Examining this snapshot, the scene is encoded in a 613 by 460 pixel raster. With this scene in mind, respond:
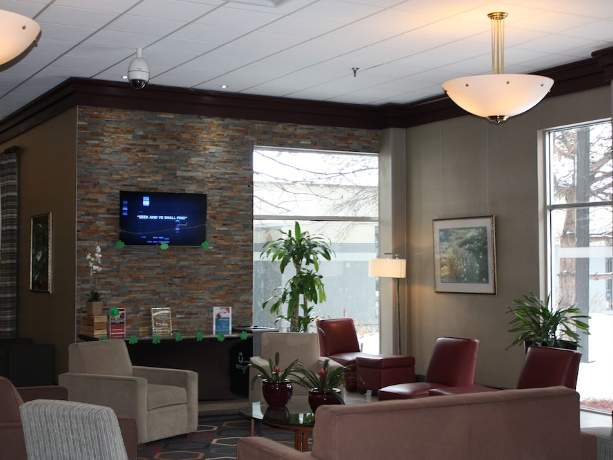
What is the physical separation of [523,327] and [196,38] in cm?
431

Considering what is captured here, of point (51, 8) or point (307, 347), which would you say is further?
point (307, 347)

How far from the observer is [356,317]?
1037 cm

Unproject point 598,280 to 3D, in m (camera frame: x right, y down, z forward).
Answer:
(2.97, 0.51, 8.00)

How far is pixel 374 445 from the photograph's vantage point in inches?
136

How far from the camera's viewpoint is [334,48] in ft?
24.0

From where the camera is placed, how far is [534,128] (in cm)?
852

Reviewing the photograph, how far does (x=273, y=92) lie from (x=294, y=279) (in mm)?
2241

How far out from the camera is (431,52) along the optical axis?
745cm

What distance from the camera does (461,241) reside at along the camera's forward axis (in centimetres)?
941

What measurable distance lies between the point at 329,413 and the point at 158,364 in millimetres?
5316

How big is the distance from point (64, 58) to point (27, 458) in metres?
4.65

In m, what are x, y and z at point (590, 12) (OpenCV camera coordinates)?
(2.25, -1.72, 6.23)

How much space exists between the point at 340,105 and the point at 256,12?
391 cm

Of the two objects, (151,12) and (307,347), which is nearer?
(151,12)

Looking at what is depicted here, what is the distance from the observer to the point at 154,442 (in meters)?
6.76

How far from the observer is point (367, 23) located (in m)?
6.51

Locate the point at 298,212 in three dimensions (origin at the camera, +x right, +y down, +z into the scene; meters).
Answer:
(-0.11, -0.22, 9.96)

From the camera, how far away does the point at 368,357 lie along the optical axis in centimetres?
891

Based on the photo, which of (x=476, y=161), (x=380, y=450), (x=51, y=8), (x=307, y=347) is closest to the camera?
(x=380, y=450)

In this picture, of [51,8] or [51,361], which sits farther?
[51,361]

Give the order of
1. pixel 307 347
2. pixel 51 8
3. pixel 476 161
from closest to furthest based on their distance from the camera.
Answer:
pixel 51 8
pixel 307 347
pixel 476 161

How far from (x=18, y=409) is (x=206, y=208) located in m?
4.58
